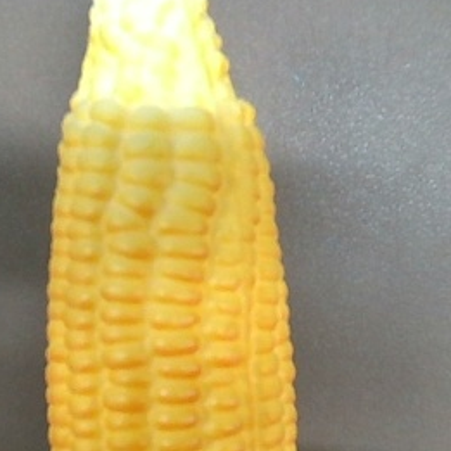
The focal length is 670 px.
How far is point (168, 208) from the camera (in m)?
0.101
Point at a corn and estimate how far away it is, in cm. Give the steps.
Pixel: (170, 396)
Edges: (49, 308), (287, 308)
Apparent size = 287 − 49 = 238 px
Real size ≈ 3.9 cm
Depth = focal length × real size / apparent size = 670 × 3.9 / 238 = 11.0 cm
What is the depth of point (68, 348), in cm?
10.6
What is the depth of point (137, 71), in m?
0.102
